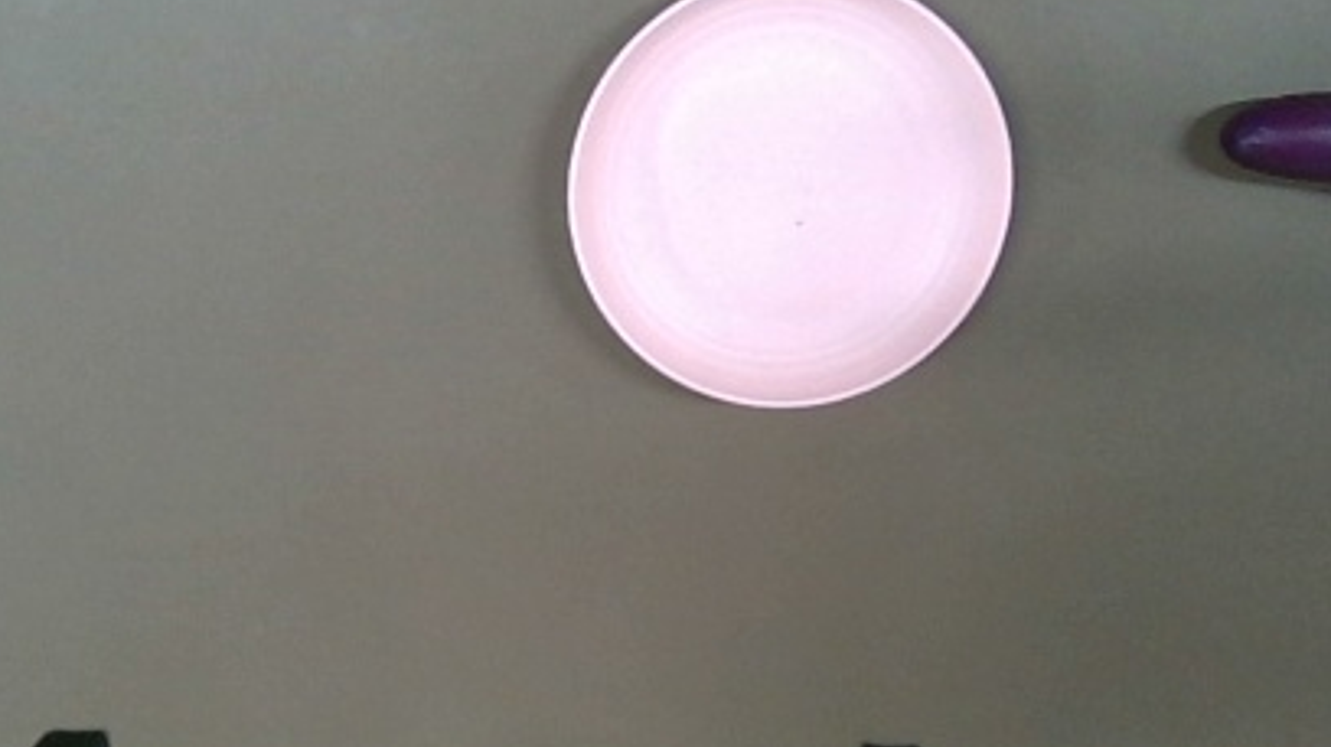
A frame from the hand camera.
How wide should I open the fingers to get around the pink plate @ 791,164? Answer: 197 millimeters.
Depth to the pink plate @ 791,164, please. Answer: 578 millimeters.
